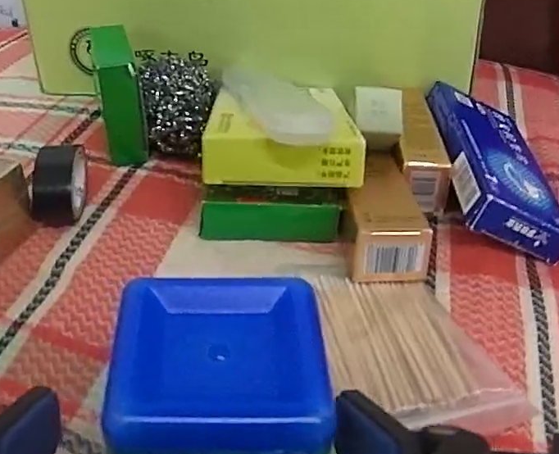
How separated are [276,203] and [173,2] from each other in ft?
0.499

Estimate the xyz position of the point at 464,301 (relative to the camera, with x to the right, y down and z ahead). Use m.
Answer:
(0.078, 0.030, 0.247)

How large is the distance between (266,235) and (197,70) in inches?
4.51

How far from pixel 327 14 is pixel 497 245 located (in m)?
0.155

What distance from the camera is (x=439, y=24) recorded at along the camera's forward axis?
317mm

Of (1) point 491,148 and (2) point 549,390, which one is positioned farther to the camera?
(1) point 491,148

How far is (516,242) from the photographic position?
26.5cm

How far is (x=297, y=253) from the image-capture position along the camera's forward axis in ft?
0.882

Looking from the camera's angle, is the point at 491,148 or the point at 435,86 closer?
the point at 491,148

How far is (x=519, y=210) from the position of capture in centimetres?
25.8

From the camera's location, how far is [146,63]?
0.332 metres

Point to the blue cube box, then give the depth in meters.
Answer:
(219, 400), 0.118 meters

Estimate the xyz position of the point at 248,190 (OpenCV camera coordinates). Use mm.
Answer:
(-13, -16, 269)

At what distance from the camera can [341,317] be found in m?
0.228

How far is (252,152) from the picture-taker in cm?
24.8

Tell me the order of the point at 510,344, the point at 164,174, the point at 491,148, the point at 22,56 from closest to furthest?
the point at 510,344
the point at 491,148
the point at 164,174
the point at 22,56

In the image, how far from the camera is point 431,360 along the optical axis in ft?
0.658

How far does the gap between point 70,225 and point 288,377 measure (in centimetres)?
18.4
